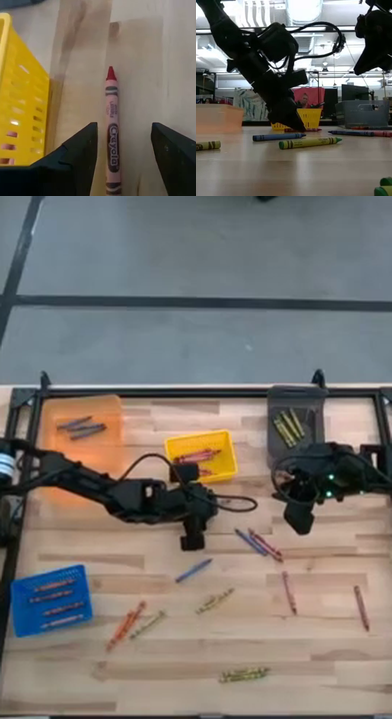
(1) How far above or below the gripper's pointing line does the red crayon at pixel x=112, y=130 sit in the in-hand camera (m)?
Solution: 0.002 meters down
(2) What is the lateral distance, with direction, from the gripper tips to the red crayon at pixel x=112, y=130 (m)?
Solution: 0.008 meters left
